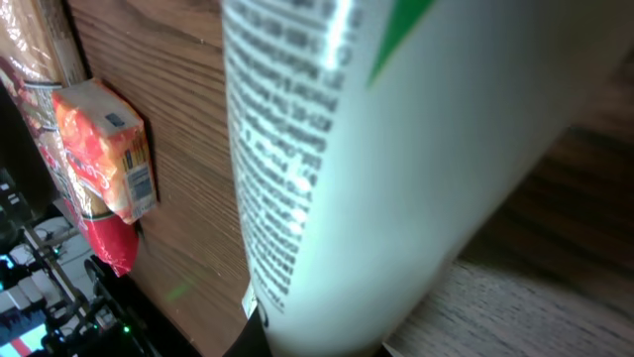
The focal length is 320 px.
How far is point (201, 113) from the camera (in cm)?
13.6
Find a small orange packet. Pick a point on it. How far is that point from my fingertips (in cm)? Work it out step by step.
Where the fingertips would meet: pixel (313, 295), depth ≈ 9.5 cm
Small orange packet: pixel (102, 132), depth ≈ 16.2 cm
Ahead = object depth - fingertip depth = 16.2 - 9.5 = 6.7 cm
Right of the fingertips ≈ -10.7 cm
Down from the fingertips ≈ -5.8 cm
Total distance = √(ahead² + right² + down²) = √(6.7² + (-10.7)² + (-5.8)²) = 13.9 cm
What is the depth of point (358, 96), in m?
0.047
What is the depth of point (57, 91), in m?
0.172
